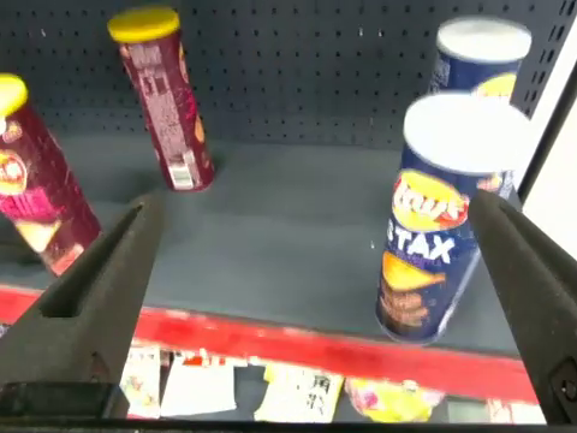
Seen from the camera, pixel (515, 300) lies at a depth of 0.098 m.
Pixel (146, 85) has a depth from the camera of 0.406 m.
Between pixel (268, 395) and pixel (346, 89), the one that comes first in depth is pixel (346, 89).
